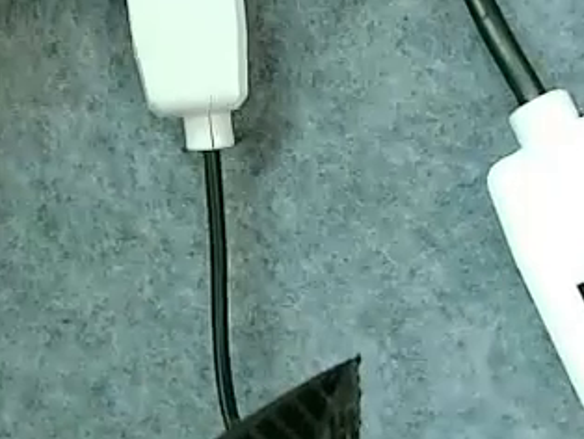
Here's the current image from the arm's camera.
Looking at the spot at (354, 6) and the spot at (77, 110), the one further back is the spot at (77, 110).
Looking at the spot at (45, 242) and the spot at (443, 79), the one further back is the spot at (45, 242).
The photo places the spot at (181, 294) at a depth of 0.200 meters.
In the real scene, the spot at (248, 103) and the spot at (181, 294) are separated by 0.047 meters, point to point.
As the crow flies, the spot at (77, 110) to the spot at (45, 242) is 0.033 meters.
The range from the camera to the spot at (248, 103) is 0.190 meters.
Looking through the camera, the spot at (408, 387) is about 0.177 meters away.
